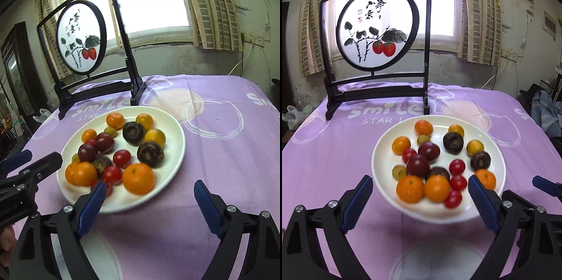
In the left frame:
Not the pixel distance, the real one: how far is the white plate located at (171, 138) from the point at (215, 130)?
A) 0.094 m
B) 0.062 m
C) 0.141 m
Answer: A
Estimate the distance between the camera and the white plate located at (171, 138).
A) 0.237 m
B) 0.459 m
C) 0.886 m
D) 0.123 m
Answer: A
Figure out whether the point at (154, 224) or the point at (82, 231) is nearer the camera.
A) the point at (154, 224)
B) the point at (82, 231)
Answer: B
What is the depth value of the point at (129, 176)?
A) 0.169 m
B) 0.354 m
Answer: A
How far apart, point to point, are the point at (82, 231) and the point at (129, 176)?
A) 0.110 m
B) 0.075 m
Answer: A
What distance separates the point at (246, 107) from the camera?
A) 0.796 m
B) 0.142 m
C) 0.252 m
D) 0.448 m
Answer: C
